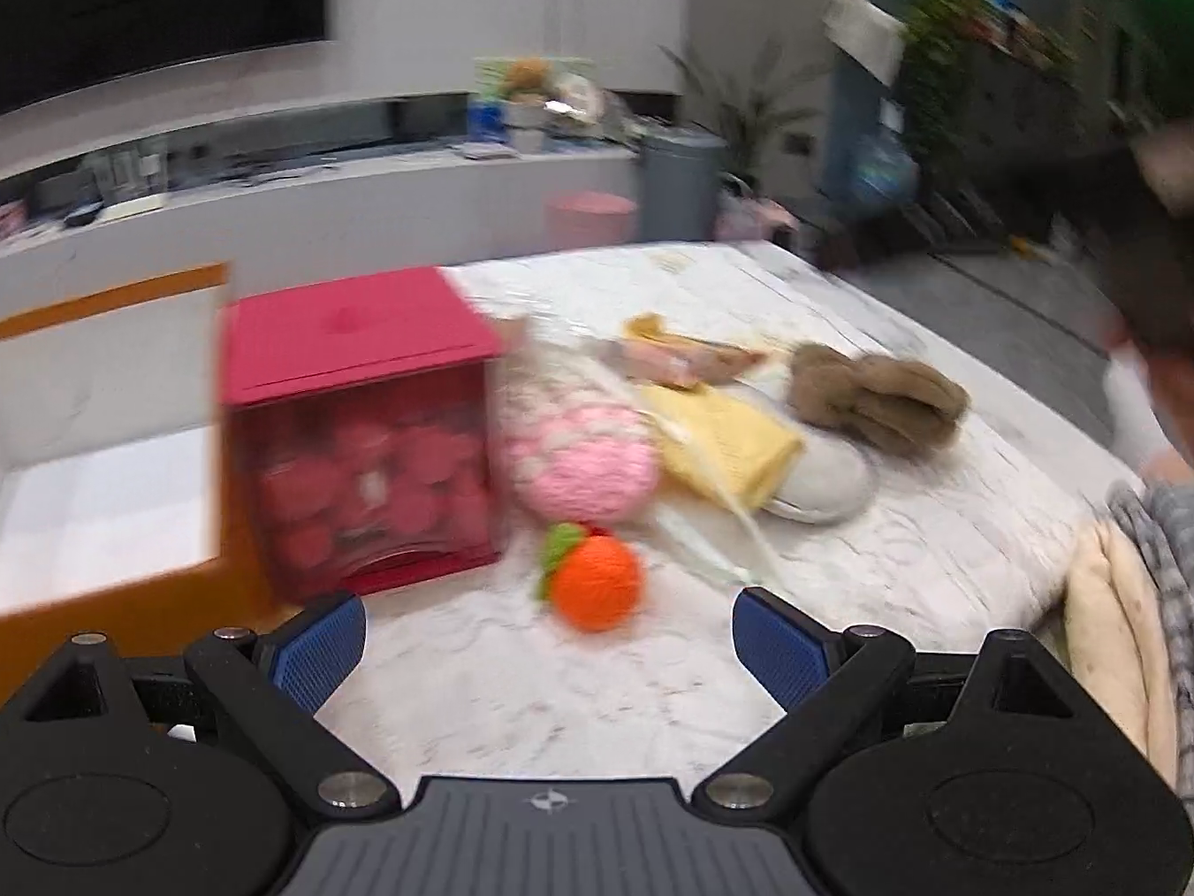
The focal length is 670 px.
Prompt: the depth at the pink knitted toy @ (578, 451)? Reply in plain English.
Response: Somewhere near 334 mm.

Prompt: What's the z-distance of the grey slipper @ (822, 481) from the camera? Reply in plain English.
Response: Estimated at 362 mm.

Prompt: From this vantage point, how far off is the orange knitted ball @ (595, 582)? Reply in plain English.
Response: 285 mm or so.

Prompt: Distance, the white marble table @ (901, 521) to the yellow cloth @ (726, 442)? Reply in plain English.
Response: That's roughly 120 mm.

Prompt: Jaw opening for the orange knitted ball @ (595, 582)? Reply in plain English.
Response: 46 mm

